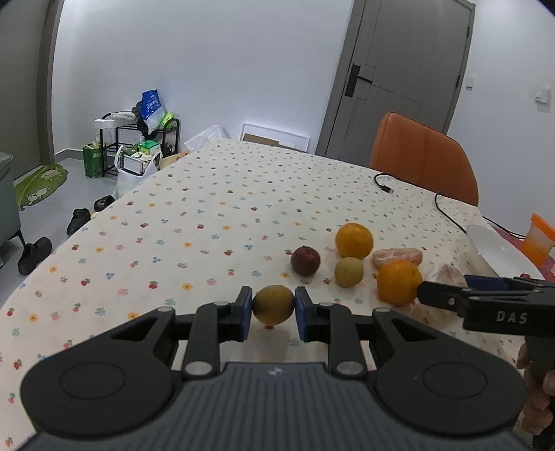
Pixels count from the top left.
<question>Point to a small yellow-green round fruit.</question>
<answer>(273, 304)</answer>
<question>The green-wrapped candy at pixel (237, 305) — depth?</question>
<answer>I don't see any green-wrapped candy in this image.</answer>
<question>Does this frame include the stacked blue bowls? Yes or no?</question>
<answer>No.</answer>
